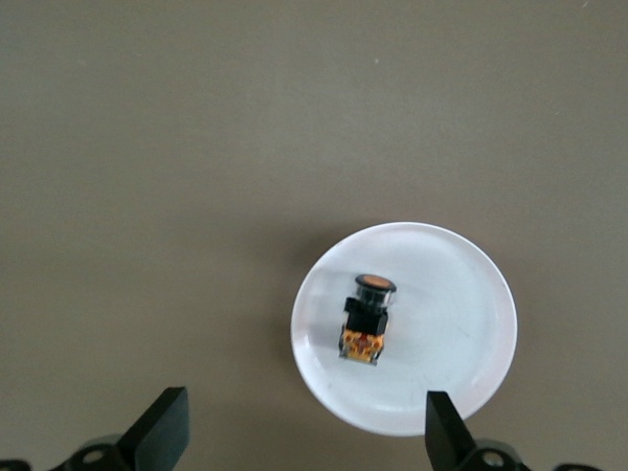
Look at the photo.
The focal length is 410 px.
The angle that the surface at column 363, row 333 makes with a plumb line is 86°.
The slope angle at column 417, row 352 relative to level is 1°.
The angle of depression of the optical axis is 81°.
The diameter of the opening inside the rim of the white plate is 18 centimetres.
